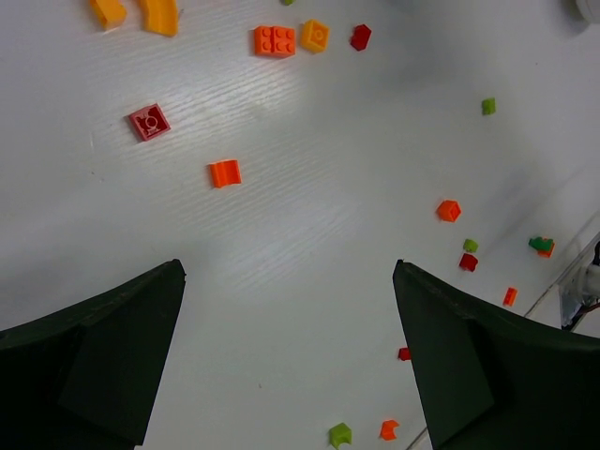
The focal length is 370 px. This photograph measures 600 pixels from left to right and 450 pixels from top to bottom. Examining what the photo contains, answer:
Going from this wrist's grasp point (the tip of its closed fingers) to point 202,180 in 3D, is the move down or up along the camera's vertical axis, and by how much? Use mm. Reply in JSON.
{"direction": "up", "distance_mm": 47}

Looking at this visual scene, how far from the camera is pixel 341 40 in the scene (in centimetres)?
27.7

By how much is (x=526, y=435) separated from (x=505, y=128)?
42.9 cm

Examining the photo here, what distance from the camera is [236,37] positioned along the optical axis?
23.2cm

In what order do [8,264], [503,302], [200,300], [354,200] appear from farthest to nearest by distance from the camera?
[503,302], [354,200], [200,300], [8,264]

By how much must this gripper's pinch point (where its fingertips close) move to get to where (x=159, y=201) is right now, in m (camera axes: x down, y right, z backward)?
(-0.033, -0.080, -0.073)

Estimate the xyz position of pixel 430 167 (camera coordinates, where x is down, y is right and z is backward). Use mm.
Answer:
(-56, 124, -357)

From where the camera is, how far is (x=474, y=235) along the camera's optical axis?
16.52 inches

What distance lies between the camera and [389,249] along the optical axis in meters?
0.343

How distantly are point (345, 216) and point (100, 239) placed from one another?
0.592 feet

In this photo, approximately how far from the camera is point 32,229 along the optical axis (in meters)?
0.189

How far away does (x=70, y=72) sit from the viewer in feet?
0.615

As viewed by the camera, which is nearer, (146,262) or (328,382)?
(146,262)

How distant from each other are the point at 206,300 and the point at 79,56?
6.28 inches

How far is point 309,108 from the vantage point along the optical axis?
0.270 meters

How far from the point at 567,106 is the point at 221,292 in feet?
1.729

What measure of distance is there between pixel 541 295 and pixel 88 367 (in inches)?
24.43

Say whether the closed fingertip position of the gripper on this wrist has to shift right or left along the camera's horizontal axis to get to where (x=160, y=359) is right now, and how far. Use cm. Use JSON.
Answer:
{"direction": "left", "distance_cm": 4.3}

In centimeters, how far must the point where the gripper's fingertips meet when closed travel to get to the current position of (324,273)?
15.8

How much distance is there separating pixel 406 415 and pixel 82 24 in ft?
1.453

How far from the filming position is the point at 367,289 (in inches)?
13.19

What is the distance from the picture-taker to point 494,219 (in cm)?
43.7

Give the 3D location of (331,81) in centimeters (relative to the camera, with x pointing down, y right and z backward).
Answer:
(-10.9, 2.1, -27.7)

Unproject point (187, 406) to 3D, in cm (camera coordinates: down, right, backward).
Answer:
(12.6, -8.1, -25.4)

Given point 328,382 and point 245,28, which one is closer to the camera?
point 245,28

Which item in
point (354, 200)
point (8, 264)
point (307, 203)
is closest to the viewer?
point (8, 264)

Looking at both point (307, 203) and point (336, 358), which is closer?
point (307, 203)
